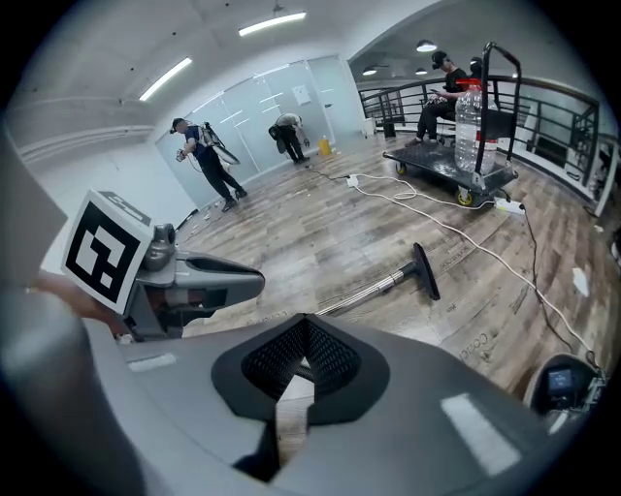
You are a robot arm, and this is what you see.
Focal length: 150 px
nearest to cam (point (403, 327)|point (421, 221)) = Point (403, 327).
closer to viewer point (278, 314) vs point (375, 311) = Point (375, 311).
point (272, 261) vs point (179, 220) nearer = Point (272, 261).
